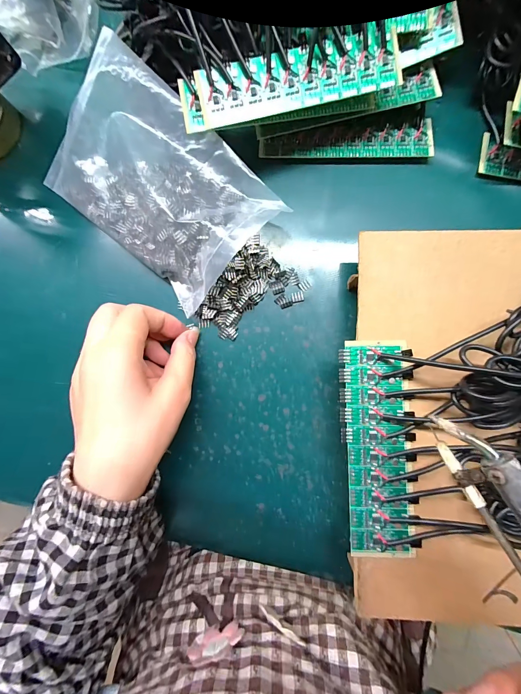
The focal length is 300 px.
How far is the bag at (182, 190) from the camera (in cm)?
23.2
